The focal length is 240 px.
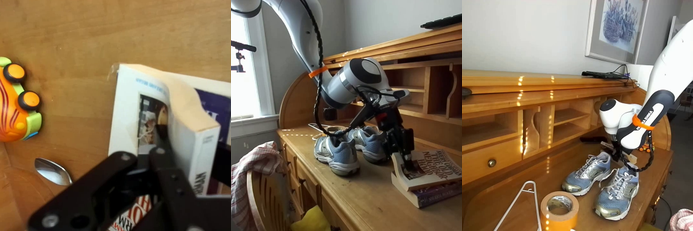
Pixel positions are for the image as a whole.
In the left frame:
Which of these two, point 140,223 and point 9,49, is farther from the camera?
point 9,49

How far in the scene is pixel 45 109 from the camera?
35.3 centimetres

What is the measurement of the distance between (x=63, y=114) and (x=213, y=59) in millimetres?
208

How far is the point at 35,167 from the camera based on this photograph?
0.38 metres

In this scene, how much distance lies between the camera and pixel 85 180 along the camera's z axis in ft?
0.34

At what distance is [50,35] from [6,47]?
0.11 metres

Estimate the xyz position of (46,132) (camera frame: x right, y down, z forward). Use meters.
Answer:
(-0.102, 0.026, 0.371)

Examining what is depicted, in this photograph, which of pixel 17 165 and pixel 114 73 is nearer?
pixel 114 73

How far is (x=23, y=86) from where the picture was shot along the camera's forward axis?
1.216 feet

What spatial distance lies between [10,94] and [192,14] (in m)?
0.26

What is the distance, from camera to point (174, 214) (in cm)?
7.5

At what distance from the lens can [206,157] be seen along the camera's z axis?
0.12 m

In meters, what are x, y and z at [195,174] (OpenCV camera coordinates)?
(0.040, 0.030, 0.120)

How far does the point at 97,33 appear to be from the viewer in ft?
0.82

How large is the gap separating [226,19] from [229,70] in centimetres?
3.7

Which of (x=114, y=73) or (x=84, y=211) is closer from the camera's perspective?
(x=84, y=211)

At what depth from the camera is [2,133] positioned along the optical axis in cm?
34.1
